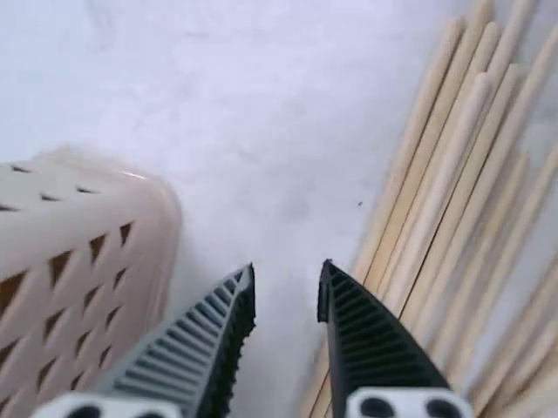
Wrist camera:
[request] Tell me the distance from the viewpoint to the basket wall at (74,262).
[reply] 11.6 cm
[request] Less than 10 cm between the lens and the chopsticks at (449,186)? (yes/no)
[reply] no
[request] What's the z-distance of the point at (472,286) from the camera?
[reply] 15.2 cm
